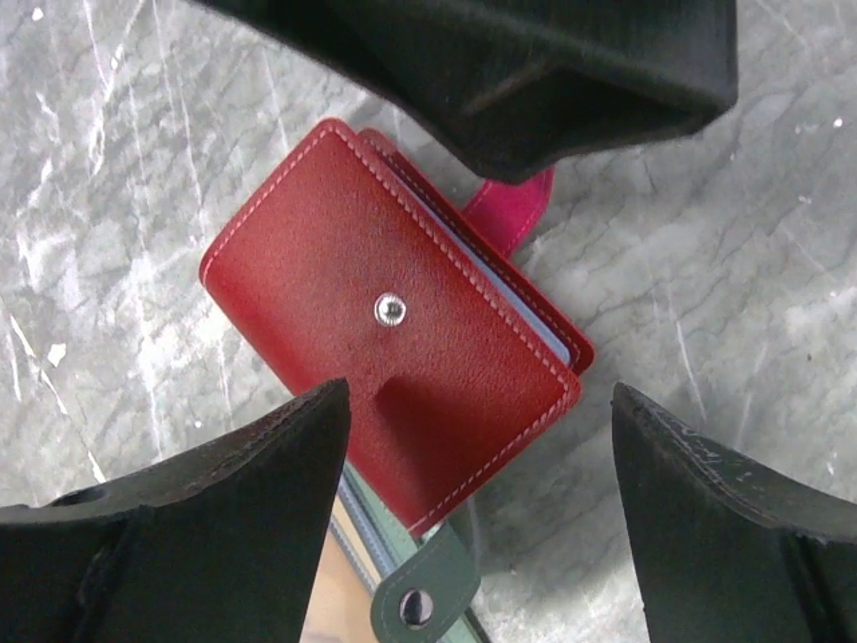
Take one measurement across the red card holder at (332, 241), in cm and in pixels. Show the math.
Physical size ≈ 10.4 cm
Opposite edges: (256, 192), (516, 453)
Apparent size = √((516 − 256)² + (453 − 192)²) = 368 px
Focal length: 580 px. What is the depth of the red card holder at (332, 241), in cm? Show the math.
Depth = focal length × physical size ÷ apparent size = 580 × 10.4 ÷ 368 = 16.4 cm
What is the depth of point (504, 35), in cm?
6.5
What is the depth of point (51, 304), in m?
0.206
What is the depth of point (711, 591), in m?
0.077
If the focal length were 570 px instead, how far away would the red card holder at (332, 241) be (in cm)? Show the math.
Depth = focal length × physical size ÷ apparent size = 570 × 10.4 ÷ 368 = 16.1 cm
